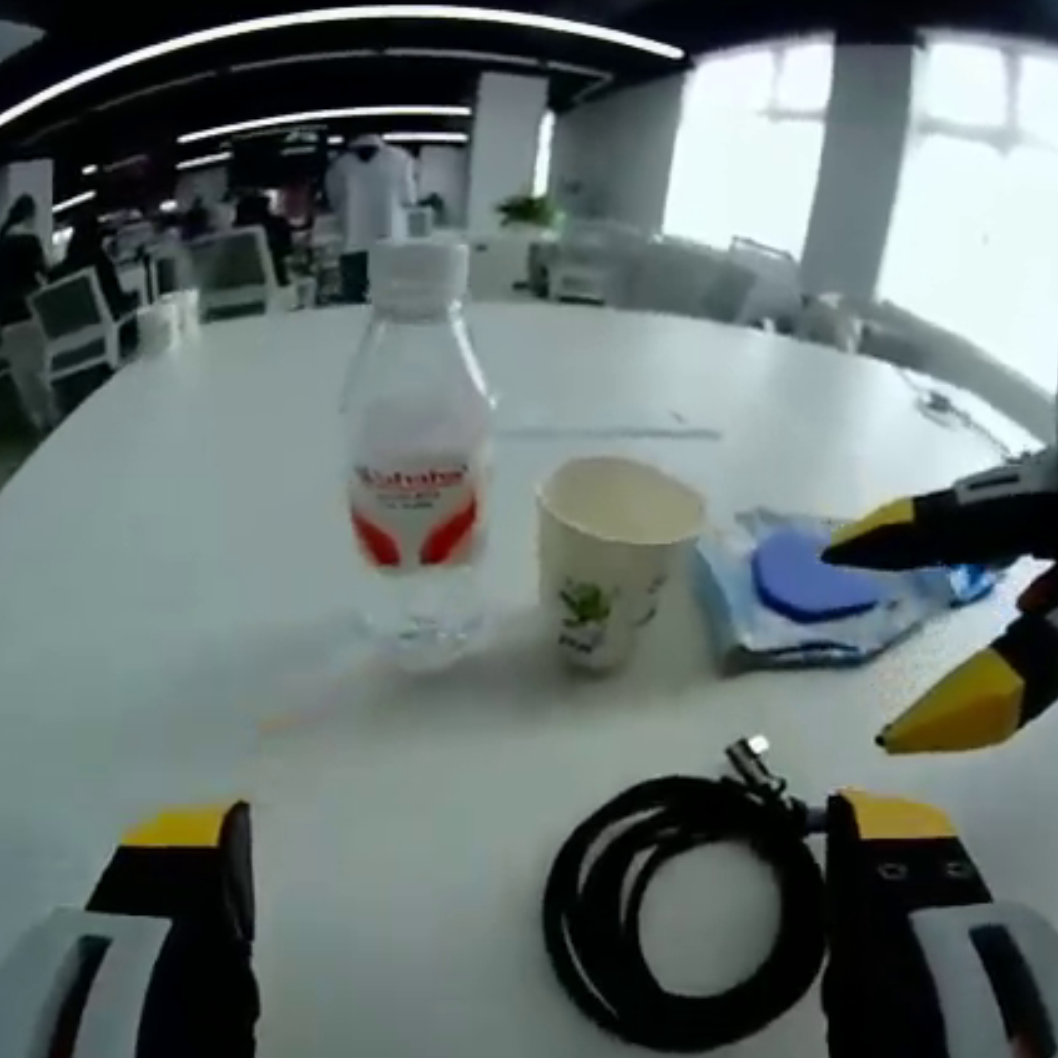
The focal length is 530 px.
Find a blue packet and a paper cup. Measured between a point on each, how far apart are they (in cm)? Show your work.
Blue packet: pixel (819, 585), depth ≈ 29.5 cm
Paper cup: pixel (620, 562), depth ≈ 19.6 cm
Gap across the image ≈ 14.9 cm
Depth gap = 29.5 - 19.6 = 9.9 cm
Straight-line distance = sqrt(gap across the image^2 + depth gap^2) = sqrt(14.9^2 + 9.9^2) = 17.9 cm
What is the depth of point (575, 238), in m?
2.54
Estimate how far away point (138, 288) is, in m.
2.21
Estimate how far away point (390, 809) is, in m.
0.18
